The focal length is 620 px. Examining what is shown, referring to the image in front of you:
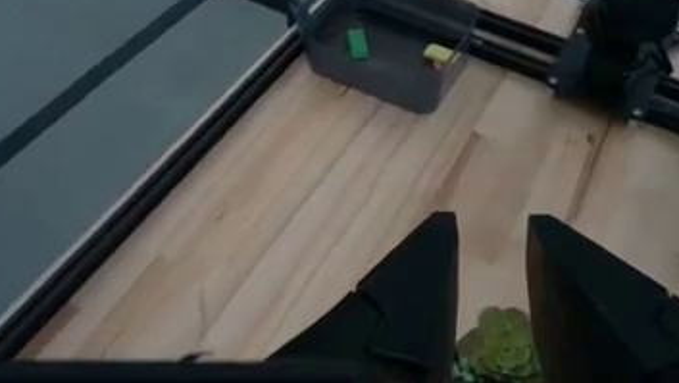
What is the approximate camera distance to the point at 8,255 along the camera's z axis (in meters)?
1.625

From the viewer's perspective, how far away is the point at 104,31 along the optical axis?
6.902 ft

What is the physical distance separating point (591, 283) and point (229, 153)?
67.2 cm

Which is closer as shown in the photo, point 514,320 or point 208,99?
point 514,320

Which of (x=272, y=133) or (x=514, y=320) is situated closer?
(x=514, y=320)

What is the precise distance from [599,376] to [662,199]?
2.196 ft

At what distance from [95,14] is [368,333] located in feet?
7.599

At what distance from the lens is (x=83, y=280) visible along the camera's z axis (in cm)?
64.5

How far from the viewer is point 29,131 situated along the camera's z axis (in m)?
1.851

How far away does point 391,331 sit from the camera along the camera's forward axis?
0.219ft

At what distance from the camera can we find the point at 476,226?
2.133 ft

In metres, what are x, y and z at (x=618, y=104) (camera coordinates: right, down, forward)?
(0.340, -0.104, 0.713)

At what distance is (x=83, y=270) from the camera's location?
2.109 feet

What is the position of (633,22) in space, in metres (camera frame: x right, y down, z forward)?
(0.319, -0.183, 0.626)

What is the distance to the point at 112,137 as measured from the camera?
1.832 metres

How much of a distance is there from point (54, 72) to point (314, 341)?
7.021 feet

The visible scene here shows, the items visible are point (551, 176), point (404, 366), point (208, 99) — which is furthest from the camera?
point (208, 99)

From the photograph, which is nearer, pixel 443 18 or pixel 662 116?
pixel 662 116

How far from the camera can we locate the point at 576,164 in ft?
2.255

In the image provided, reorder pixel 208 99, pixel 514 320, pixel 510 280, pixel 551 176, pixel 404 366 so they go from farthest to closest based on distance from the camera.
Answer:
pixel 208 99 > pixel 551 176 > pixel 510 280 > pixel 514 320 > pixel 404 366

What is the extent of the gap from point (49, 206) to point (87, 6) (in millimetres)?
820

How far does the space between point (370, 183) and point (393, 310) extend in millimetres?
620

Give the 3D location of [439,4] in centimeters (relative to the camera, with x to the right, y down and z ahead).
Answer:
(12.8, -23.9, 77.6)
